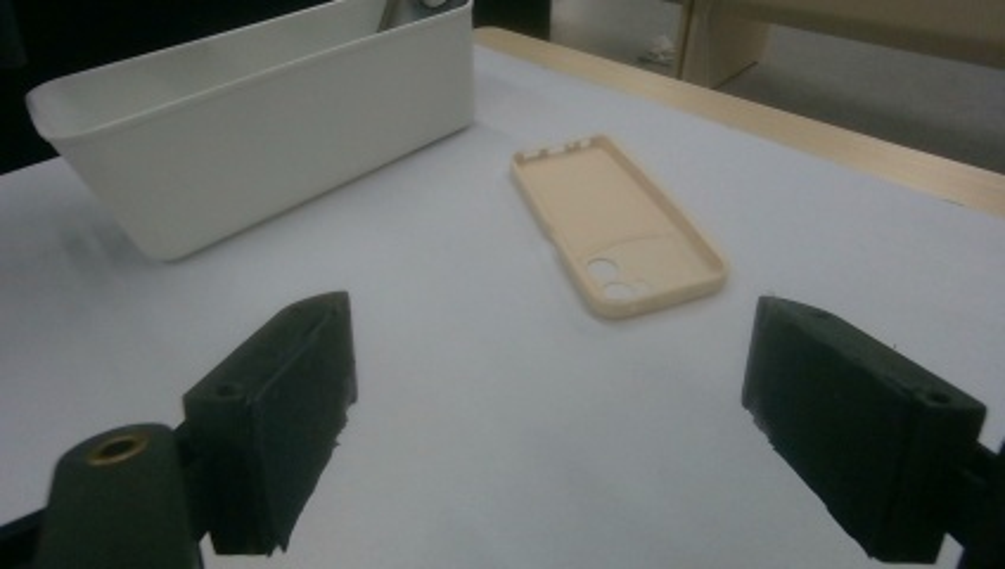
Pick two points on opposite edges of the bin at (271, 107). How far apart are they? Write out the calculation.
Physical size ≈ 25.7 cm
Opposite edges: (81, 178), (469, 69)
Apparent size = sqrt((469 - 81)^2 + (178 - 69)^2) = 403 px
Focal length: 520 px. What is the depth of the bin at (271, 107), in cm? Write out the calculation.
Distance = focal length * physical size / apparent size = 520 * 25.7 / 403 = 33.2 cm
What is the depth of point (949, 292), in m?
0.271
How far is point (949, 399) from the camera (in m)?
0.063
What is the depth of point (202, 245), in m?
0.330
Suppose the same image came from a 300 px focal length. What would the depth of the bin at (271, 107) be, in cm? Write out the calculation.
Distance = focal length * physical size / apparent size = 300 * 25.7 / 403 = 19.1 cm
